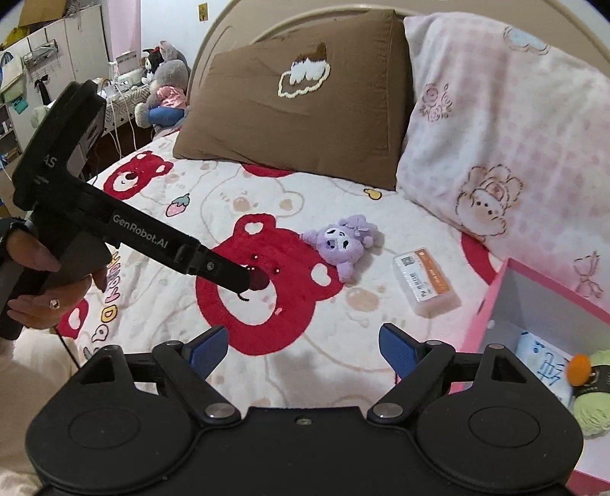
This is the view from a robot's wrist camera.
Input: How much distance separates the camera from pixel x=325, y=300?
Output: About 40.0 centimetres from the camera.
Input: Seen from the camera, which is farther off, pixel x=71, y=191 or pixel x=178, y=110?
Output: Pixel x=178, y=110 is deeper.
Input: Camera-to-pixel x=401, y=355 range?
Output: Somewhere near 11.0 centimetres.
Input: How far does the camera sit from pixel x=233, y=210?
Output: Maybe 55.4 centimetres.
Input: Need depth of pixel x=363, y=381 from the camera.
Output: I'd estimate 31.7 centimetres.
Input: Distance from pixel x=71, y=191 to pixel x=325, y=300?
Output: About 33.9 centimetres.
Input: How far from pixel x=401, y=355 is pixel x=195, y=465?
Output: Just about 9.2 centimetres.
